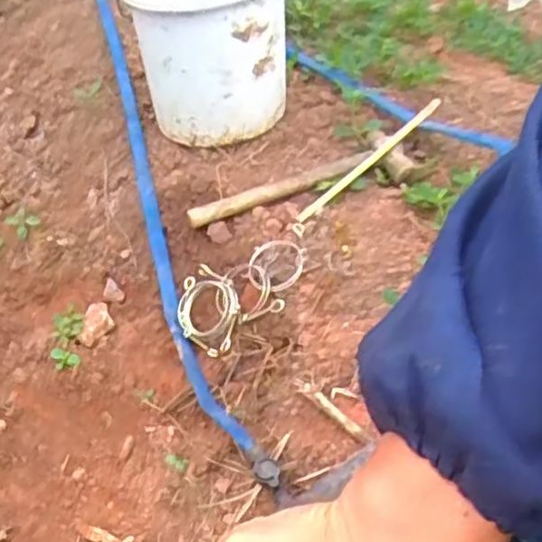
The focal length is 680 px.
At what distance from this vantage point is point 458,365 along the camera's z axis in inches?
9.66

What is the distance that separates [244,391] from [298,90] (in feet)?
2.182

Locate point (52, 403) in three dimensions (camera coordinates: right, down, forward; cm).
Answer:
(-31.2, 18.9, 92.5)

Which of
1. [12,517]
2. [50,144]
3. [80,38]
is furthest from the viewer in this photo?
[80,38]

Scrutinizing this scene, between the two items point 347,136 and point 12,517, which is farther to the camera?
point 347,136

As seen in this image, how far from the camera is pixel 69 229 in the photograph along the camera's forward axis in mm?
1178

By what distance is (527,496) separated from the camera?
23.5 cm

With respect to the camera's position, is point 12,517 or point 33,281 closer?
point 12,517

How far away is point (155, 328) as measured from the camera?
3.269 ft

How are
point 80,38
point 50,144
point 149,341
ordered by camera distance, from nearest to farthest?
point 149,341 → point 50,144 → point 80,38

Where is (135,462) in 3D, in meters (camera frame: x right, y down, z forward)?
(-0.176, 0.249, 0.836)

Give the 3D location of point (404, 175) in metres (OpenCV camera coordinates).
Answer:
(0.199, -0.136, 1.097)

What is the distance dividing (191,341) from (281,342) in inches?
5.28

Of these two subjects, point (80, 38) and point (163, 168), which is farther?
point (80, 38)

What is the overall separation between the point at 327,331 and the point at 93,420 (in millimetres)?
345

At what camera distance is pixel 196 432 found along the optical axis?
865 mm

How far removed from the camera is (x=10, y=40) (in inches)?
63.57

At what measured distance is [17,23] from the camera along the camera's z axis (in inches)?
62.87

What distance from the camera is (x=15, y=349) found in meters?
0.995

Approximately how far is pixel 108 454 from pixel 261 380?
0.228 meters

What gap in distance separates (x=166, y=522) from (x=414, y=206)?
574 millimetres

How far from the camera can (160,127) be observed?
1.231 meters

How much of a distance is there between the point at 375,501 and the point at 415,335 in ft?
0.222
